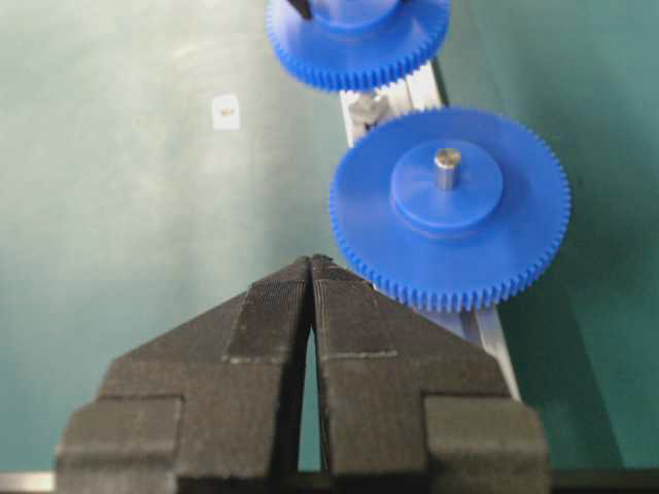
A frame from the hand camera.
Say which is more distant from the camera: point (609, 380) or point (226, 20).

Point (226, 20).

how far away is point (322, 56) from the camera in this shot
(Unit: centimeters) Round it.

32 centimeters.

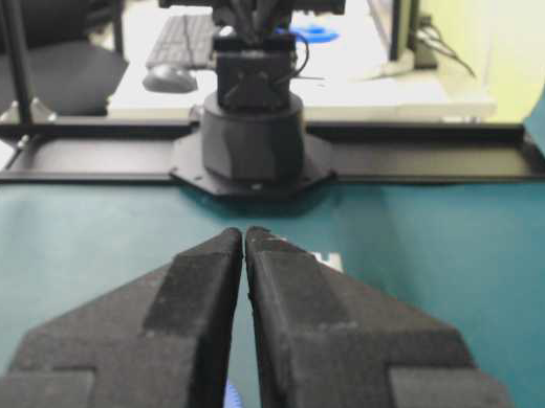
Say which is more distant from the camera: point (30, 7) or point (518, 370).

Point (30, 7).

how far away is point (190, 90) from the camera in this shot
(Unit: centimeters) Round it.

113 centimeters.

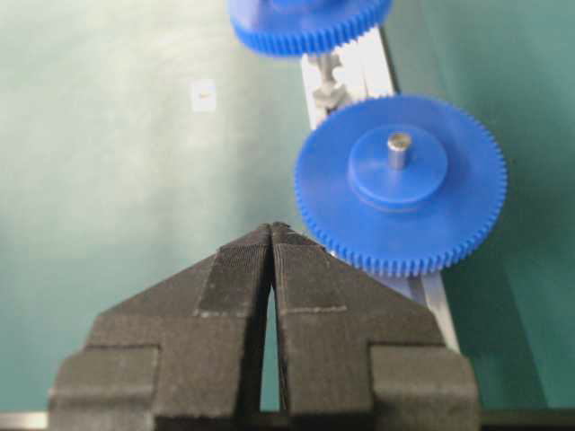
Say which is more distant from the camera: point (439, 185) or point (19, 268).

Point (19, 268).

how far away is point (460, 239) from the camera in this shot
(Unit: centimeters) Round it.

31 centimeters.

